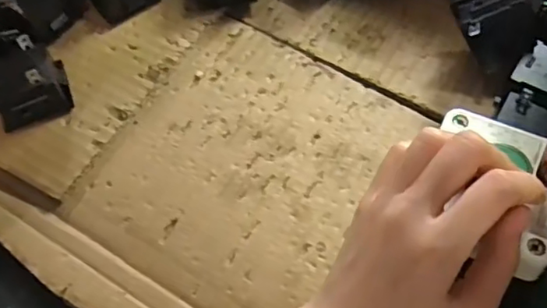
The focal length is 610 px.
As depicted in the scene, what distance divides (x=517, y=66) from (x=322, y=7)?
0.13m

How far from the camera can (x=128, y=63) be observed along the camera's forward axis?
0.38m

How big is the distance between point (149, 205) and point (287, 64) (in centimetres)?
12.5

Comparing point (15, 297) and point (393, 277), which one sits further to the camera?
point (15, 297)

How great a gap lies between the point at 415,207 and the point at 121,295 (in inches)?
6.40

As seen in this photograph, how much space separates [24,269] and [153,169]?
8.5 cm

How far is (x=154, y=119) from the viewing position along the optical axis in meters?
0.37

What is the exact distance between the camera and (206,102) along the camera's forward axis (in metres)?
0.37

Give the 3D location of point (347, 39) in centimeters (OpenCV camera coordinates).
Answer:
(4.8, -7.5, 39.5)

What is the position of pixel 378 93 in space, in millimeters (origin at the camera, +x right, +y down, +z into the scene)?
(66, -38, 377)

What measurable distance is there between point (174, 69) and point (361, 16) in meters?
0.13

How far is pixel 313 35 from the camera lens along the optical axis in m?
0.40

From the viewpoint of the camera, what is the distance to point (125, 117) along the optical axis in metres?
0.37

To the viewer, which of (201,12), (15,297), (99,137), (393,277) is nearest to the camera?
(393,277)

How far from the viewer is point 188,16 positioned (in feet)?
1.33

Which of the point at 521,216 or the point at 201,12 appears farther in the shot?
the point at 201,12

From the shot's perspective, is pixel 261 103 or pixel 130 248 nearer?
pixel 130 248

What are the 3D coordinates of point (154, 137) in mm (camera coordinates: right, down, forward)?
(-70, -10, 362)

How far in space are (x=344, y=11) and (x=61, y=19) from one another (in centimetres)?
18.7

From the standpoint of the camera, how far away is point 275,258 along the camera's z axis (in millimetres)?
328

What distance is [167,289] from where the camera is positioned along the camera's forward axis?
1.060ft

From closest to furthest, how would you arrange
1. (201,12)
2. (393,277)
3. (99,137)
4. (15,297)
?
(393,277)
(15,297)
(99,137)
(201,12)

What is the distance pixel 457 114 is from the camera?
0.32m
